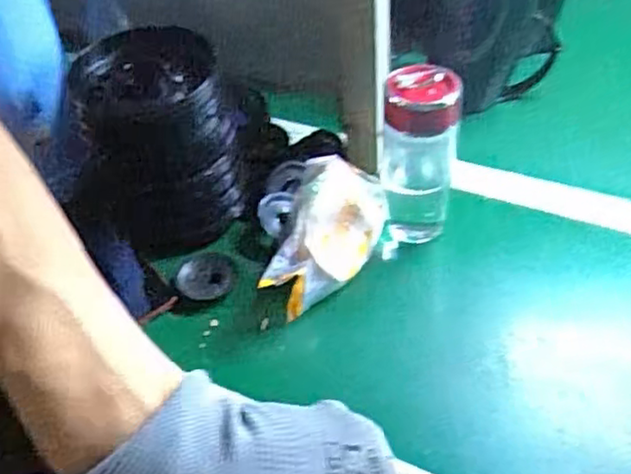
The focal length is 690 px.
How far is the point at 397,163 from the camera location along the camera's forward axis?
27.01 inches

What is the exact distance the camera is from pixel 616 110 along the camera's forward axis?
3.057ft

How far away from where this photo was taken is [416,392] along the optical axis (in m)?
0.590

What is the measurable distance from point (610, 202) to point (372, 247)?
0.279 meters

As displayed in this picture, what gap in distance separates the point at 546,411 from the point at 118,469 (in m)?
0.441

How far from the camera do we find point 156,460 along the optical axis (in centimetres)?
22.2

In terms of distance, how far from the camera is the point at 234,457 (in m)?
0.229

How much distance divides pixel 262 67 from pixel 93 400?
2.553 feet

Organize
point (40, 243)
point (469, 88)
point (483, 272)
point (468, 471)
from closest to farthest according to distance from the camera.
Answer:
point (40, 243), point (468, 471), point (483, 272), point (469, 88)

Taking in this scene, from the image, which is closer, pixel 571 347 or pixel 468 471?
pixel 468 471

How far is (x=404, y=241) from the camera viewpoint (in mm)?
720

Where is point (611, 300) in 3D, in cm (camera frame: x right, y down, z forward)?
(27.8, 6.0, 65.3)

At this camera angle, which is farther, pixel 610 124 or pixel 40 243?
pixel 610 124

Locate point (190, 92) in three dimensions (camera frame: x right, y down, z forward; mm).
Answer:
(-111, -128, 612)

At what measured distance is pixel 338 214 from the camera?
27.00 inches

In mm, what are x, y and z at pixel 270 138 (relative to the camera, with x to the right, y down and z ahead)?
(-55, -122, 855)

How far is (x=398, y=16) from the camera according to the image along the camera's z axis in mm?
898

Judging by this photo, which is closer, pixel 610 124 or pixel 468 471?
pixel 468 471

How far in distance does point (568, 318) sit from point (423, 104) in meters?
0.239

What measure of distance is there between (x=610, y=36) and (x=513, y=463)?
0.630m

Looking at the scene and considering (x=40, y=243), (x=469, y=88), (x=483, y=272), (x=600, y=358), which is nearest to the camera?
(x=40, y=243)

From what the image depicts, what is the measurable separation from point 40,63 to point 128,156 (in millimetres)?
140

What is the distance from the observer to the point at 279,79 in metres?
0.940
